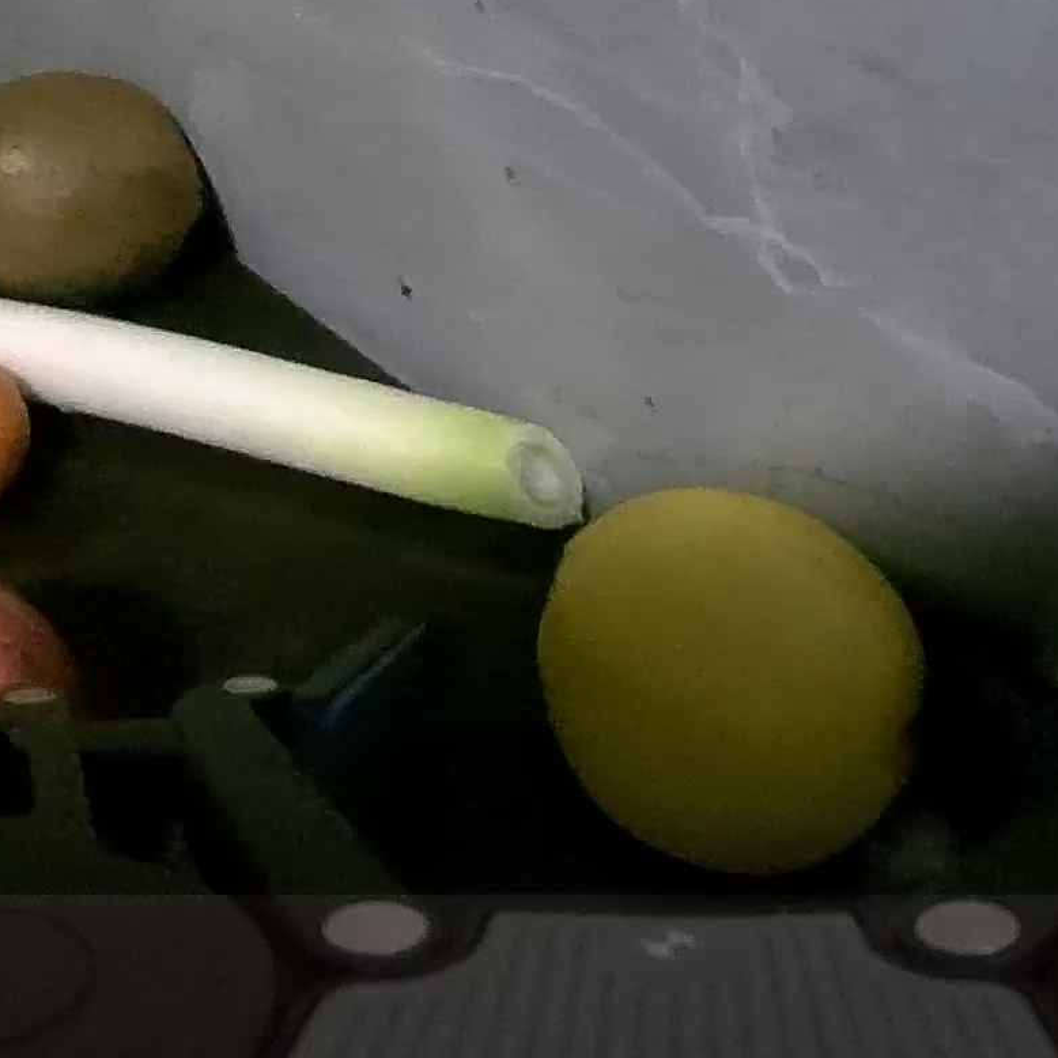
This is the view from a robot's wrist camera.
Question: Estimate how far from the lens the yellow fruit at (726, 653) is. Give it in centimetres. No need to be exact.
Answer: ~13 cm

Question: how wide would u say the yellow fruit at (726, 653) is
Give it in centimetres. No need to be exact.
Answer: ~5 cm

